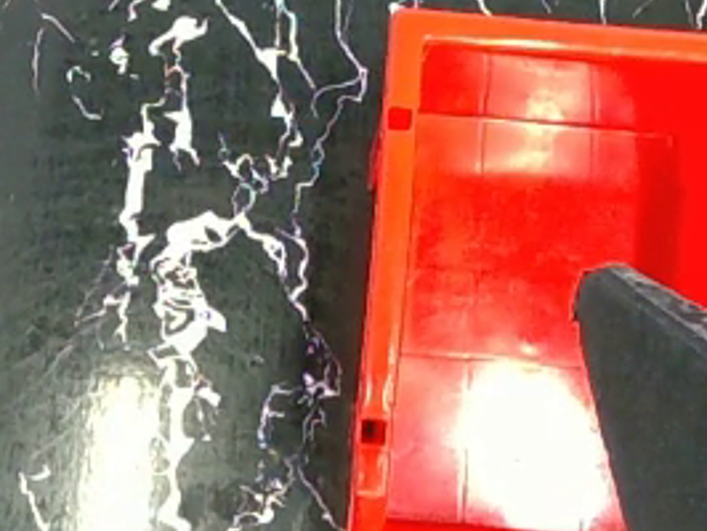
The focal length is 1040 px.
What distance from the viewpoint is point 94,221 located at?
1.223 ft

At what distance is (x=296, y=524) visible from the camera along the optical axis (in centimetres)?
36.2

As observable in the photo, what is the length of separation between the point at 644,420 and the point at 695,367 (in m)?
0.017

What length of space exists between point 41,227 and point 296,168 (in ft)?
0.312

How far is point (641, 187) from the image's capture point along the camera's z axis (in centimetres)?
38.0

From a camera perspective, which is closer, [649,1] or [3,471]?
[3,471]

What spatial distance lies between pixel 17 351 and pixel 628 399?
0.277 m

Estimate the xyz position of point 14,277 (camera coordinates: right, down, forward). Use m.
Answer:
(-0.122, 0.004, 0.369)

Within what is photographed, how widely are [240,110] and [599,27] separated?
137 millimetres

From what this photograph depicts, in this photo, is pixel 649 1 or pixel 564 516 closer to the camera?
pixel 564 516

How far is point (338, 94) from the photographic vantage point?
0.383 metres

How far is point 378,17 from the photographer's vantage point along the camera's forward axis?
38.7 centimetres

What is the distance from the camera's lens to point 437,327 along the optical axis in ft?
1.219

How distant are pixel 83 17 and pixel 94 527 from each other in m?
0.185

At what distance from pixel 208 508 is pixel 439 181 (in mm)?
140

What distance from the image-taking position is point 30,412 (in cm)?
36.3

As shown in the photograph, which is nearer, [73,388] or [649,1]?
[73,388]

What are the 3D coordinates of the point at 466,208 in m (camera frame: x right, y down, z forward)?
(0.040, -0.021, 0.377)

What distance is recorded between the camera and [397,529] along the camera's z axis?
348mm

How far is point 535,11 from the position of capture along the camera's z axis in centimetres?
39.0

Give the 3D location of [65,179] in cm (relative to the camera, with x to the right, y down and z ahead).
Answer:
(-10.6, -3.2, 37.4)
